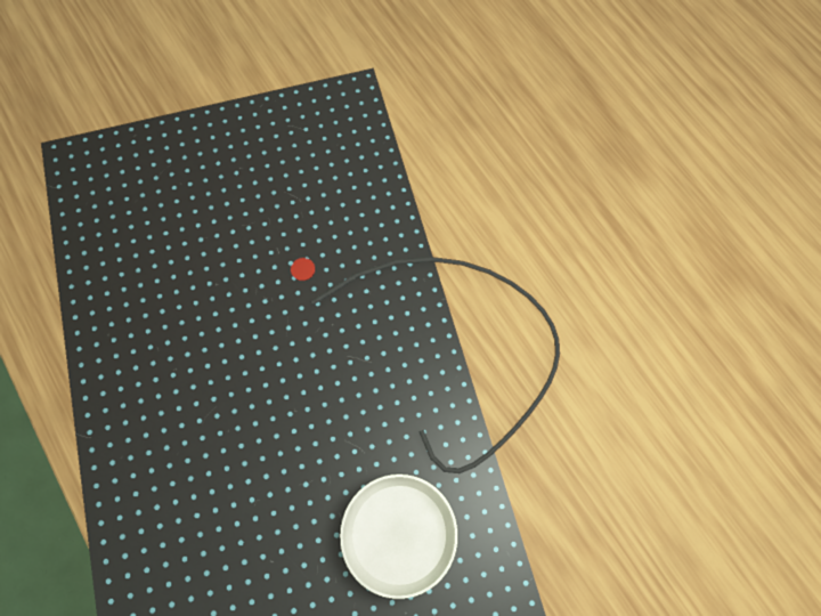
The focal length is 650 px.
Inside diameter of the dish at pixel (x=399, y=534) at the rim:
80 millimeters
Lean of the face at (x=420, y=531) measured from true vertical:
90°
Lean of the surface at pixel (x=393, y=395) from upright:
90°
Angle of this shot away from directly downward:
18°
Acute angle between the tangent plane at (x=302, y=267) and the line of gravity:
90°
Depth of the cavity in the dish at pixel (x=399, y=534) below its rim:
24 millimeters
